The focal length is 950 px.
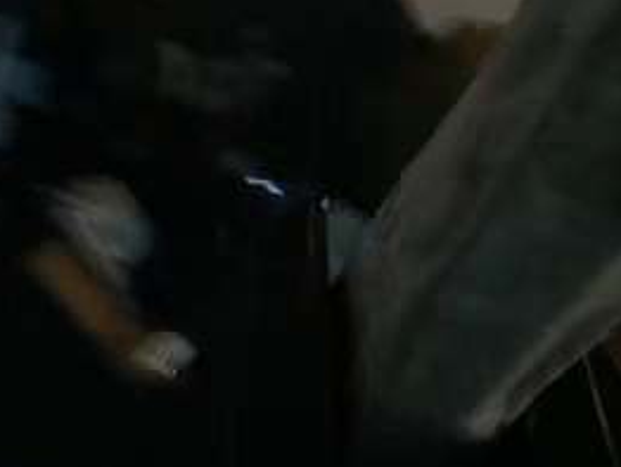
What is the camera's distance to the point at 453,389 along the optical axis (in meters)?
0.067

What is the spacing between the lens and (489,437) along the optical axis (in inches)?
2.84

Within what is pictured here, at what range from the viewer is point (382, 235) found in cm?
6.9

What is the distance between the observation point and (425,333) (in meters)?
0.065

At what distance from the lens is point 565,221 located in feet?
0.186

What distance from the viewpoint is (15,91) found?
1.596ft

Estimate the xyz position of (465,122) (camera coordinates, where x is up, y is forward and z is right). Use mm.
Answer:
(7, 62, 10)

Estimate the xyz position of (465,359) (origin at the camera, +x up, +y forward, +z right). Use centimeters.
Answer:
(-0.8, 6.5, 1.0)

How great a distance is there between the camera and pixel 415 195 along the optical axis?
0.215 feet

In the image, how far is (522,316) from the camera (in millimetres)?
61

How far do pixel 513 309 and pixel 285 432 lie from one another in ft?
0.060

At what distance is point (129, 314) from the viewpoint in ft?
1.702

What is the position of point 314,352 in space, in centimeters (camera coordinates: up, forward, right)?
(-0.9, 7.2, 0.0)
